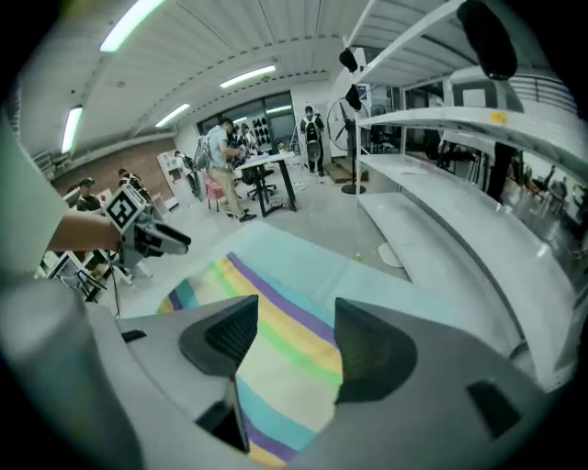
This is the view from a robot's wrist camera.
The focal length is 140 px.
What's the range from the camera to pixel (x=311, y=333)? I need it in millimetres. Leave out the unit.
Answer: 183
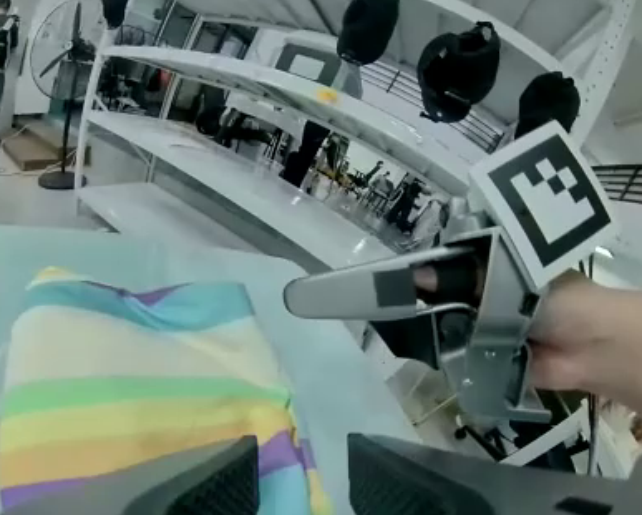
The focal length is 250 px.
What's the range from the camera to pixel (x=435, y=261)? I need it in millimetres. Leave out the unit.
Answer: 130
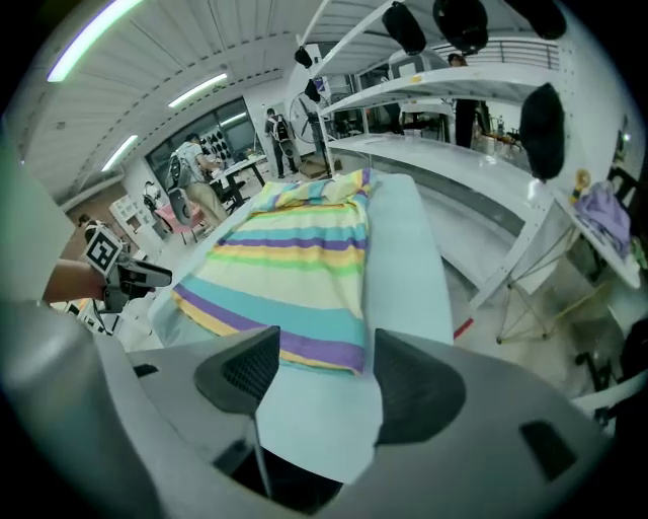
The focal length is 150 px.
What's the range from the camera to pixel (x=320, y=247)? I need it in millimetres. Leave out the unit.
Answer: 257
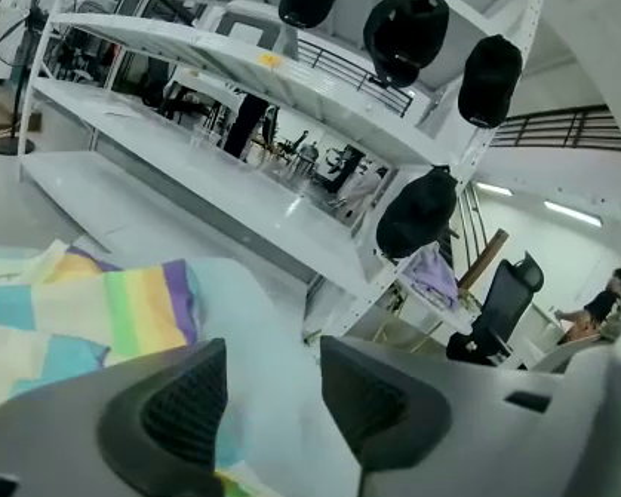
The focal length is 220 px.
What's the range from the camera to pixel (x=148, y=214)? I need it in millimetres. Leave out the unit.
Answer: 993
